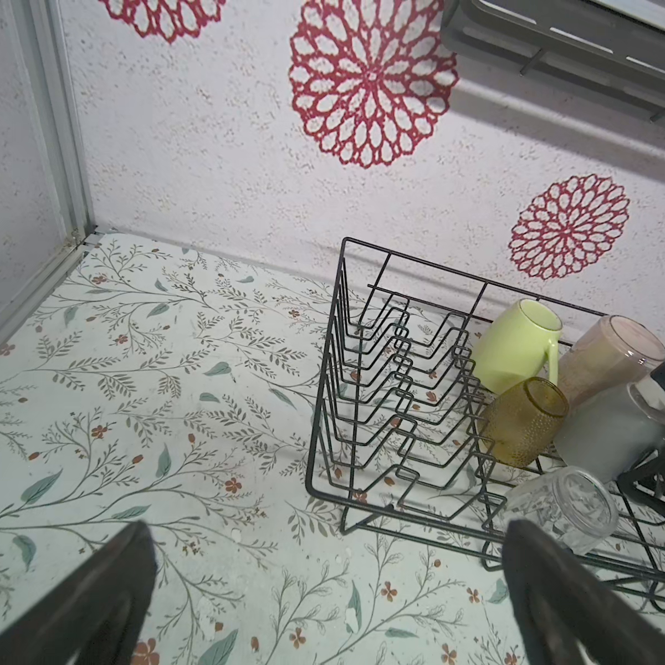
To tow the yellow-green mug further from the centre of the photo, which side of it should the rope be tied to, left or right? Right.
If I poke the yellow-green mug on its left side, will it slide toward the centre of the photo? No.
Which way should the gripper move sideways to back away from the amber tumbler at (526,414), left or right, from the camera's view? Left.
